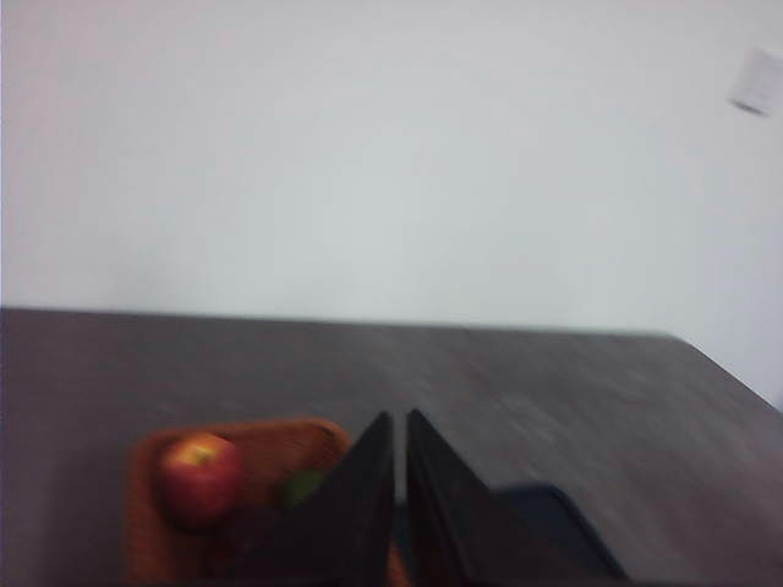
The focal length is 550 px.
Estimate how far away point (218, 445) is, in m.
0.474
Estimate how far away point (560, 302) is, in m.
1.047
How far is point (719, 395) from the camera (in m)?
1.019
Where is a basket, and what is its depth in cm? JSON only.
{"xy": [162, 553], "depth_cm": 43.2}
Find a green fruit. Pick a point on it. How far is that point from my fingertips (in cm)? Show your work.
Where the fingertips would meet: at (405, 427), depth: about 12.3 cm
Green fruit: at (302, 482), depth: about 48.9 cm
Forward = object depth - fingertip depth = 48.9 - 12.3 = 36.6 cm
Right of the fingertips: about -8.7 cm
Down from the fingertips: about 13.6 cm
Total distance = sqrt(forward^2 + right^2 + down^2) = sqrt(36.6^2 + (-8.7)^2 + 13.6^2) = 40.0 cm
